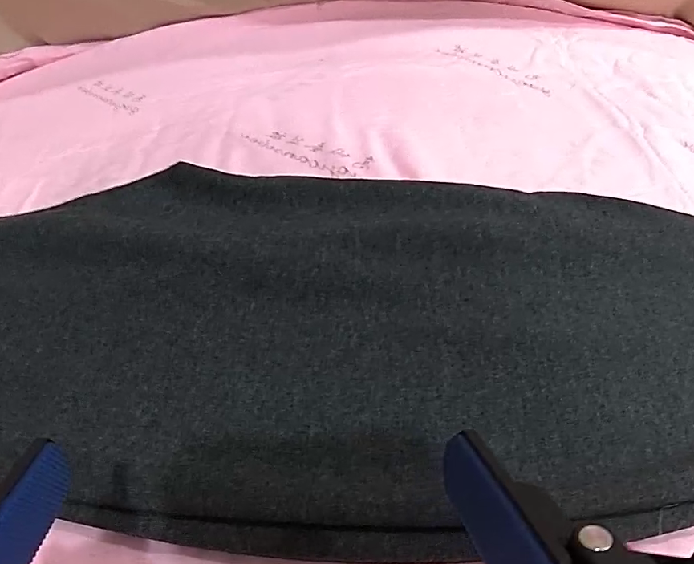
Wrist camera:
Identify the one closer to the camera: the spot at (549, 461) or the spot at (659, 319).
the spot at (549, 461)
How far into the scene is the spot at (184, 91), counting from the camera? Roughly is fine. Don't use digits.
thirty-nine centimetres
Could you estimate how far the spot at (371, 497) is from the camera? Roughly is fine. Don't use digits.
sixteen centimetres
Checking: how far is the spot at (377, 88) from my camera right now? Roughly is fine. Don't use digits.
thirty-seven centimetres
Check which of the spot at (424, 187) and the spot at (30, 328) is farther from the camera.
the spot at (424, 187)
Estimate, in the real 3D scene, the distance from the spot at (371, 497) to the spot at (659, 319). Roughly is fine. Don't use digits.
seventeen centimetres
